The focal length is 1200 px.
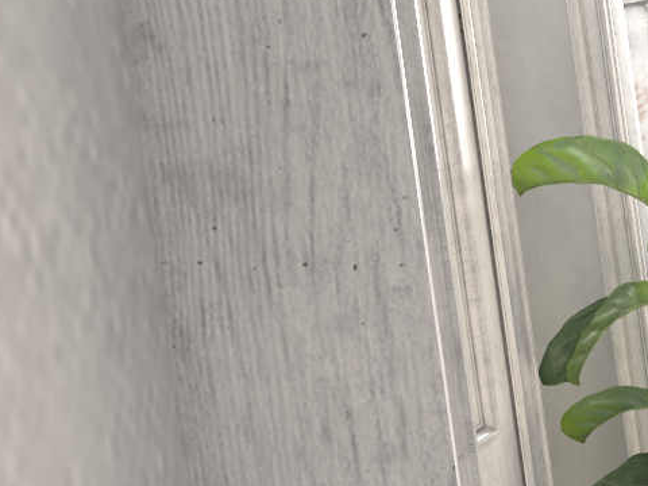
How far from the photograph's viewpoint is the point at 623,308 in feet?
8.65

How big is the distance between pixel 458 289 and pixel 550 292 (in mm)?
866

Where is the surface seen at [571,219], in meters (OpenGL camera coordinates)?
(0.66, 0.06, -3.16)

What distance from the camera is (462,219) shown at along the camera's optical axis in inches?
94.5

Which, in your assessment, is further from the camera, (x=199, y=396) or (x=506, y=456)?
(x=506, y=456)

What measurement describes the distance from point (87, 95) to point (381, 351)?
2.8 inches

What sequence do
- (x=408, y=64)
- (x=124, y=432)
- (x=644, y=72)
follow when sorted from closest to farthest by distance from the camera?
1. (x=124, y=432)
2. (x=408, y=64)
3. (x=644, y=72)

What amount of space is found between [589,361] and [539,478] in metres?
0.67

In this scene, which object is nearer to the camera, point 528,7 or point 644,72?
point 528,7

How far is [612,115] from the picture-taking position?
3106 millimetres

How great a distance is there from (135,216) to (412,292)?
2.1 inches

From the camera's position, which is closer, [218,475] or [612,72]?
[218,475]

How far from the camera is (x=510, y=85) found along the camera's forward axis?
124 inches

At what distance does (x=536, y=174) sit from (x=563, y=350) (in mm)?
390

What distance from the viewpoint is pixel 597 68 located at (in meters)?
3.11

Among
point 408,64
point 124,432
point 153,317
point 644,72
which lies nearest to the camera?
point 124,432

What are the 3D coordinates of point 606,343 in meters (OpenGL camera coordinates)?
(0.75, -0.27, -3.17)

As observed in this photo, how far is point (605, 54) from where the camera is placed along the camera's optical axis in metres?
3.09

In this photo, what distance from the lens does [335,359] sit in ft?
0.75

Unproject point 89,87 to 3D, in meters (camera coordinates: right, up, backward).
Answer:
(-0.04, 0.03, -0.21)

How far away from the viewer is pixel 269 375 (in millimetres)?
231

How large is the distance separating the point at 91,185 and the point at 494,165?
2376 mm

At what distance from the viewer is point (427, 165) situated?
1.30m
